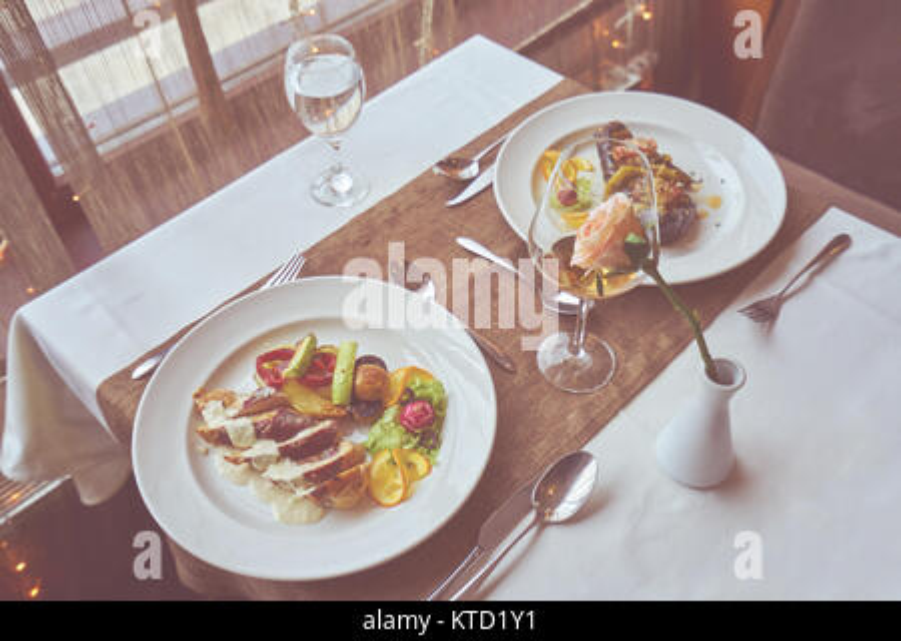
Which is farther out, the second white plate at (687, 149) or the white plate at (249, 517)? Answer in JSON. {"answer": "second white plate"}
Which has the larger depth value, the spot at pixel (303, 175) or the spot at pixel (263, 307)? Answer in JSON. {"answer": "spot at pixel (303, 175)"}
Determine whether the spot at pixel (309, 427) is positioned at a distance of less than 560 millimeters from the camera. Answer in JSON. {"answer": false}
